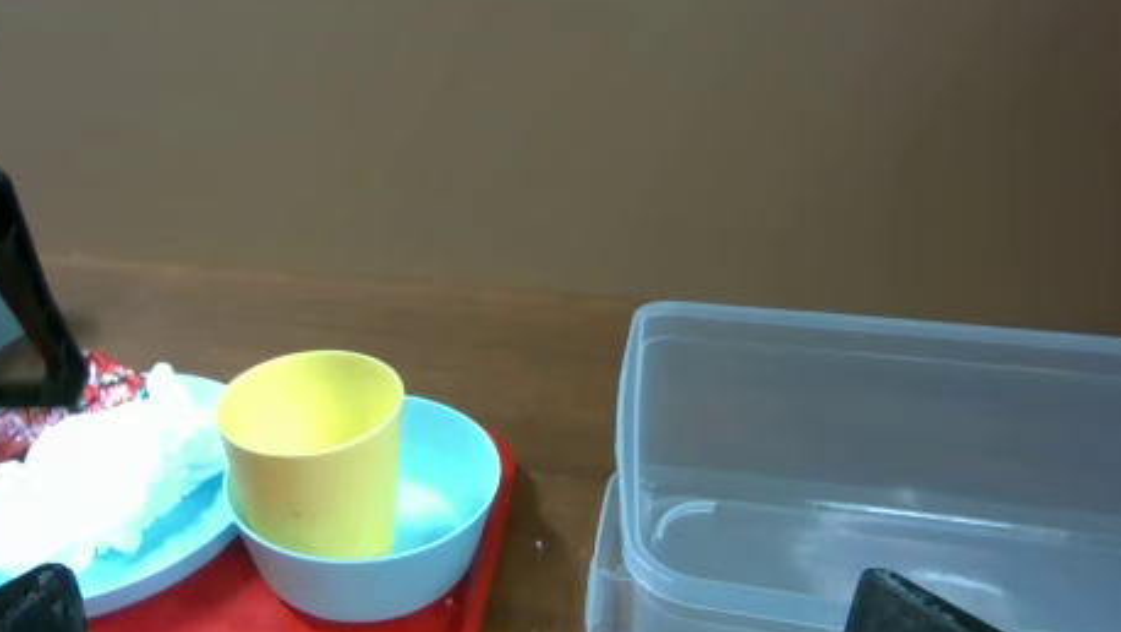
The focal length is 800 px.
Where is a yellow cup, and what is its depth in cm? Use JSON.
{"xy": [312, 405], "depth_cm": 35.2}
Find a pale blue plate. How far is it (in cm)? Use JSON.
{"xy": [192, 532], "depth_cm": 36.8}
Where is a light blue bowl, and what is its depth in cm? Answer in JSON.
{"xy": [370, 589], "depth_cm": 30.9}
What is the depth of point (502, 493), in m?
0.397
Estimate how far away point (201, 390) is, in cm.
46.0
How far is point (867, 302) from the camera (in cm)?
59.0
